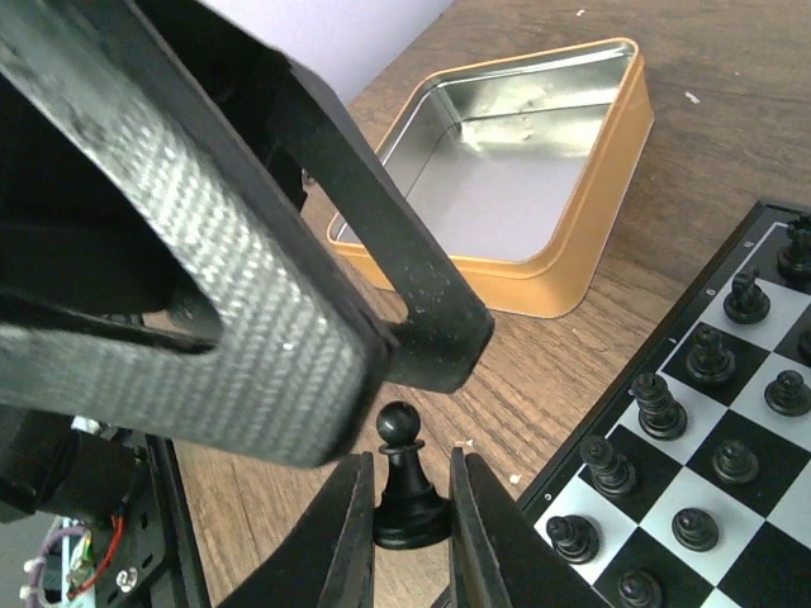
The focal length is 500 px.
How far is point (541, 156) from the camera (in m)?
0.375
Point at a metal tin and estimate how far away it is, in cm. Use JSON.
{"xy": [511, 155], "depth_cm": 39.4}
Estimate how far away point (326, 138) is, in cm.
9.7
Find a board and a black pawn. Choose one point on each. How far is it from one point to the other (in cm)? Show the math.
Board: at (758, 564), depth ≈ 17.8 cm
Black pawn: at (412, 518), depth ≈ 8.4 cm
Offset in the image plane ≈ 14.0 cm
Depth offset = 17.8 - 8.4 = 9.4 cm
Distance = sqrt(offset in the image plane^2 + depth offset^2) = sqrt(14.0^2 + 9.4^2) = 16.9 cm
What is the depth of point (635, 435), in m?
0.222
